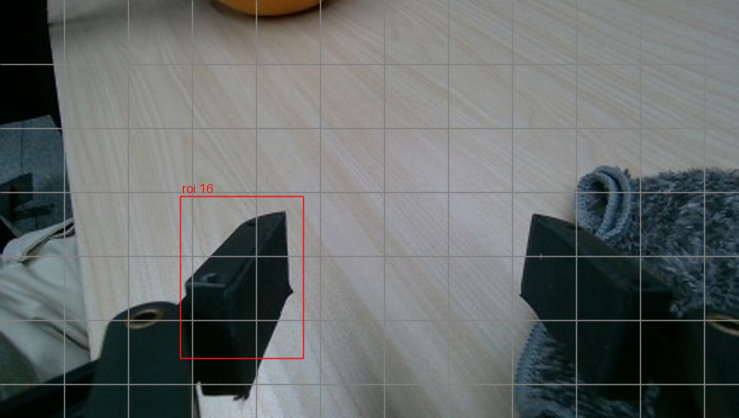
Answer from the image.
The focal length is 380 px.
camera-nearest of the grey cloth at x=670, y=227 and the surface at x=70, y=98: grey cloth at x=670, y=227
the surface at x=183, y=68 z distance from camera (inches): 11.3
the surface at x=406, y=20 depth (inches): 11.9
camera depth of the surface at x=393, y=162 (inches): 8.1
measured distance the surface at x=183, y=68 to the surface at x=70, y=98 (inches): 3.3
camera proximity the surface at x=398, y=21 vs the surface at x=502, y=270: surface at x=502, y=270
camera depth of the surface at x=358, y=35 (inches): 11.6
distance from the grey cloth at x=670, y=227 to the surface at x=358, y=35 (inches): 9.6
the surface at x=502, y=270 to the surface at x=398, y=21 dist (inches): 9.0
